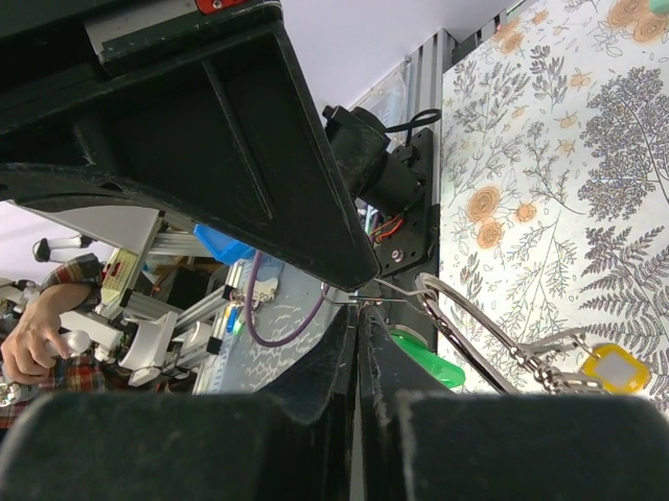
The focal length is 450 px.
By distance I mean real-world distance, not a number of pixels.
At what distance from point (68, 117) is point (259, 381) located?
22.37 inches

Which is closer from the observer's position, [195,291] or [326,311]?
[326,311]

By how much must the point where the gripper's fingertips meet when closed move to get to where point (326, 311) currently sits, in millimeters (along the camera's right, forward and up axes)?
(-18, 439, -59)

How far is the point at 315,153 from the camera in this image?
0.466ft

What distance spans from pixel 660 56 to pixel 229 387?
67.9 centimetres

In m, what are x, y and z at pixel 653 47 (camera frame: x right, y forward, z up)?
(0.264, 0.357, 0.168)

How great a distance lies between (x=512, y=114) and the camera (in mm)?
464

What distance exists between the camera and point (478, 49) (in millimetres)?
571

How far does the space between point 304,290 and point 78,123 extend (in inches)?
21.31

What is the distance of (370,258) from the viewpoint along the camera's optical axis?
14.3 cm

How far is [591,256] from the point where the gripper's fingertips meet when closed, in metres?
0.253

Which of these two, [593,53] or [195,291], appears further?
[195,291]

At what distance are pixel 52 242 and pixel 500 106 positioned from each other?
10.196 ft

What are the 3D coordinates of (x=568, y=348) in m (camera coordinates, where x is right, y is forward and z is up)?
(0.159, 0.296, -0.066)

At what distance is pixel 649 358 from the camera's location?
0.263 metres

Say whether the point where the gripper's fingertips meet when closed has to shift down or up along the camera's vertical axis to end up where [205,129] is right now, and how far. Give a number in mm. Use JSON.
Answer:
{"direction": "up", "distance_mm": 56}

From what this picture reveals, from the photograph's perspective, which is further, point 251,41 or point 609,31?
point 609,31

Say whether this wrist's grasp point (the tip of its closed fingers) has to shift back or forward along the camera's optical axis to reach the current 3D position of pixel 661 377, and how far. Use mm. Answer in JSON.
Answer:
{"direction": "forward", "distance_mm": 105}

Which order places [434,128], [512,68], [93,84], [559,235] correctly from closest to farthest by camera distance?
[93,84] < [559,235] < [512,68] < [434,128]

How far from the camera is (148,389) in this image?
1077 millimetres

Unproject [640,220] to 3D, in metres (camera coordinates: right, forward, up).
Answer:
(0.216, 0.305, 0.021)

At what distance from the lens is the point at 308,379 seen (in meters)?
0.083

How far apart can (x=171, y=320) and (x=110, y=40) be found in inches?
39.95

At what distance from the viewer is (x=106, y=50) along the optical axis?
0.117m

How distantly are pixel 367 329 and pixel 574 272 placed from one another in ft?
0.907

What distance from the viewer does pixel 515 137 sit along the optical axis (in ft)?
1.458

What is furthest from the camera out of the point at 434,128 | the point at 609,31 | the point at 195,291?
the point at 195,291
